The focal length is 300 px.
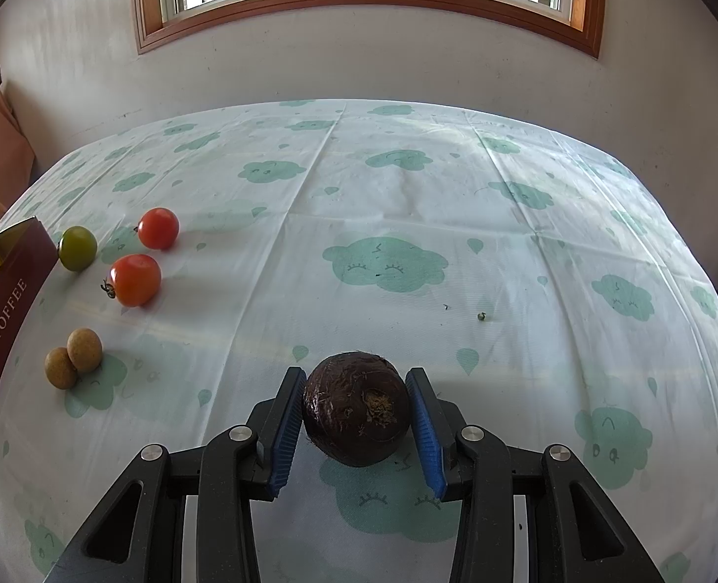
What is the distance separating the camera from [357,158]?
0.269 m

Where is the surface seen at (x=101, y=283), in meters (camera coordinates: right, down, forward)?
(-0.189, -0.007, 0.164)

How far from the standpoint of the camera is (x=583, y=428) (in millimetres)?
106

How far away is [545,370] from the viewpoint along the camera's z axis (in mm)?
128

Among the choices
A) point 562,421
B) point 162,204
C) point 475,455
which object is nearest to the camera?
point 475,455

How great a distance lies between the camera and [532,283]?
0.547 feet

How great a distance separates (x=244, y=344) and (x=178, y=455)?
76mm

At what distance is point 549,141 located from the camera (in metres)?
0.358

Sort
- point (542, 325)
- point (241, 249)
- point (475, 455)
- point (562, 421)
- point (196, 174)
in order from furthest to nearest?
point (196, 174)
point (241, 249)
point (542, 325)
point (562, 421)
point (475, 455)

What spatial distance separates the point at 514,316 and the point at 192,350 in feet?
0.557

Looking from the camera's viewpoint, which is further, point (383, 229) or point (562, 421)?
point (383, 229)

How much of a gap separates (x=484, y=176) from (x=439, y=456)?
0.850ft

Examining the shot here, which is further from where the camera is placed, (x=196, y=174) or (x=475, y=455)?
(x=196, y=174)

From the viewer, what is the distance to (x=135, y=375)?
12.3cm

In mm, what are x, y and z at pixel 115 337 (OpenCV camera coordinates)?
(-145, 27, 137)

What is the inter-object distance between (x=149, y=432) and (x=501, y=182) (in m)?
0.320

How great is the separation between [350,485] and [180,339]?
11.0 centimetres

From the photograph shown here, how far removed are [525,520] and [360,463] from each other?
0.242 ft

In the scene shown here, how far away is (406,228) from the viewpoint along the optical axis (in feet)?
0.648

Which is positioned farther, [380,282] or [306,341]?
[380,282]

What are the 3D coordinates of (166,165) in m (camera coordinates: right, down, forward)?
(-0.227, -0.151, 0.287)

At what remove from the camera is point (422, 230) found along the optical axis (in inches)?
7.72

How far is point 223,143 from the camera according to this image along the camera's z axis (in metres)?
0.313
